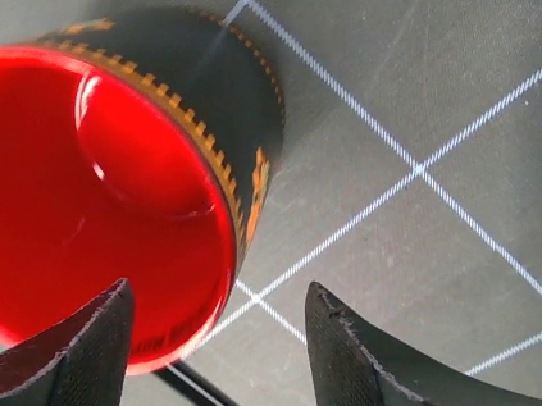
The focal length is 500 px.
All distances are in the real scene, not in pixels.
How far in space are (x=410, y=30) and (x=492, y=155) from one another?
6.4cm

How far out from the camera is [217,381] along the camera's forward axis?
30.5 centimetres

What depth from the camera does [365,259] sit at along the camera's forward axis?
252 millimetres

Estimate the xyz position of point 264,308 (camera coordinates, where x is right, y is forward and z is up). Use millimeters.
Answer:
(-4, 275, -58)

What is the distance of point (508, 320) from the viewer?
0.837ft

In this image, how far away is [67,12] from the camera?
0.220 metres

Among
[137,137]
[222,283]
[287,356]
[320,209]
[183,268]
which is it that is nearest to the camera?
[222,283]

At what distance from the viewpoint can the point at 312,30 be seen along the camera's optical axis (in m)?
0.210

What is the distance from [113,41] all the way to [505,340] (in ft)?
0.766

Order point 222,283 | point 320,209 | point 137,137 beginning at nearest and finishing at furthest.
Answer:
point 222,283 < point 137,137 < point 320,209

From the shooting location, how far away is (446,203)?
0.766ft

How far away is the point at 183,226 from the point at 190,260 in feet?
0.111

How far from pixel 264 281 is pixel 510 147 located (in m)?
0.131

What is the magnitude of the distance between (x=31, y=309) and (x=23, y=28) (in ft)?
0.442

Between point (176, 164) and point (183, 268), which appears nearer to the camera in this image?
point (183, 268)

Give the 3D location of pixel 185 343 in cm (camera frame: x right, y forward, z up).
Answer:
(-2.5, 14.5, -4.2)

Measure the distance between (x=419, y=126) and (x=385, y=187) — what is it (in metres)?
0.031

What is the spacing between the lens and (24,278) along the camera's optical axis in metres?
0.175

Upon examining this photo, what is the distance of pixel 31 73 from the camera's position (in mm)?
169

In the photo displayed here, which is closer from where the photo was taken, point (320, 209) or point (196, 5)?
point (196, 5)

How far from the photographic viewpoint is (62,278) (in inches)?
7.29

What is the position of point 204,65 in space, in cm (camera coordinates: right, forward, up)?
(-2.1, 15.5, 4.2)

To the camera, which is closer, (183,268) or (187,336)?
(187,336)
